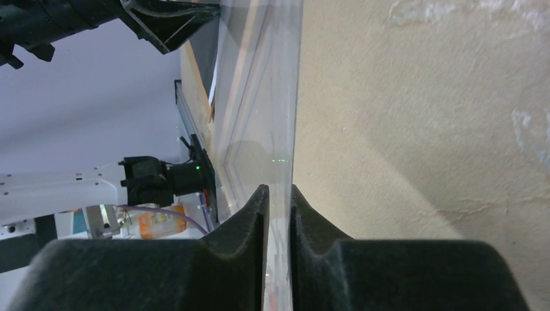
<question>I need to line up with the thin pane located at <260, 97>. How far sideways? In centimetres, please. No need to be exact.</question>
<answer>2 cm to the left</answer>
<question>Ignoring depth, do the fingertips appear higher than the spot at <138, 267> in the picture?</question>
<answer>yes</answer>
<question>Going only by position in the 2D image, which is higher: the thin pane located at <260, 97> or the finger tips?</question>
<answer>the thin pane located at <260, 97></answer>
